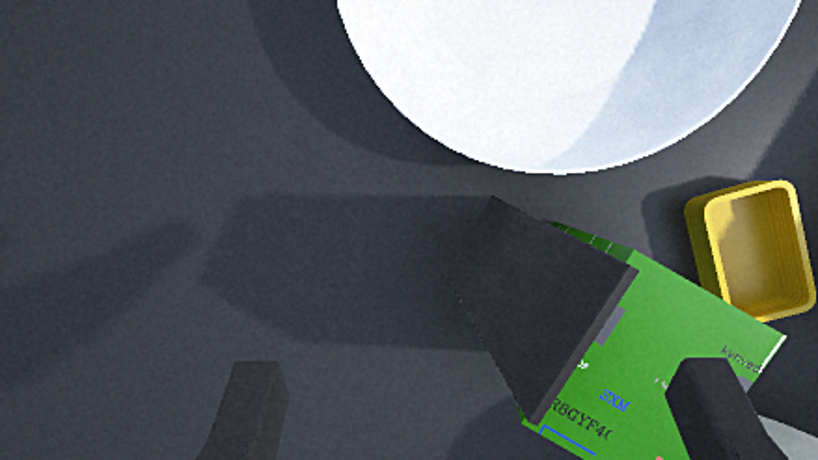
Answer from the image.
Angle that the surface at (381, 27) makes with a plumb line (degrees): 46
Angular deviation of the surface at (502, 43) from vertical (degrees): 90
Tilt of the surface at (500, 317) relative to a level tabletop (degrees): 77
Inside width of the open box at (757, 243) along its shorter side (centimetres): 3.7
